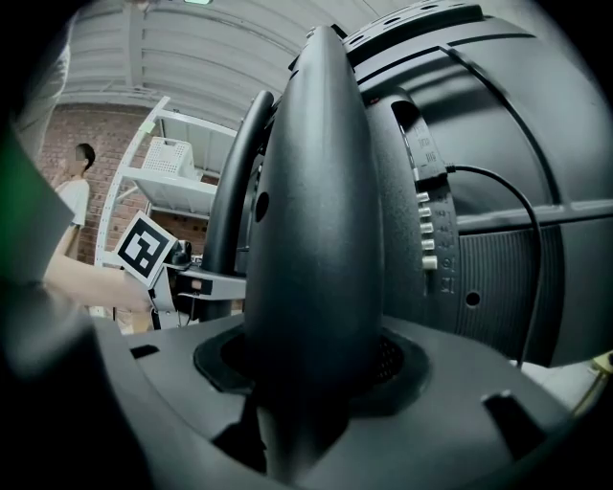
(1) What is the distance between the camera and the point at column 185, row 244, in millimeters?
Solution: 171 mm
